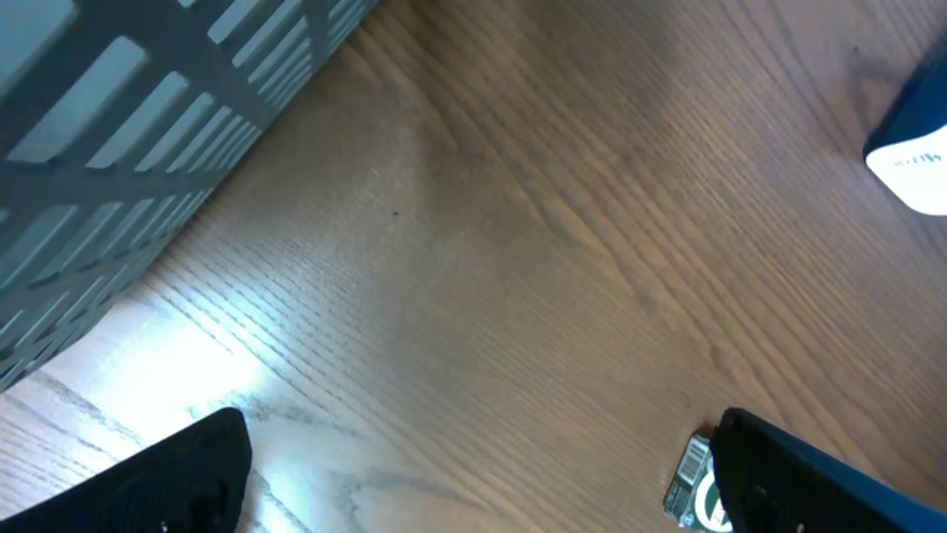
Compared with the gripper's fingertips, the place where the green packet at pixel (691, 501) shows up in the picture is lower.
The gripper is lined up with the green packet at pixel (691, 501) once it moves 161 mm to the right and 241 mm down.
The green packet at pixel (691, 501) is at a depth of 356 mm.
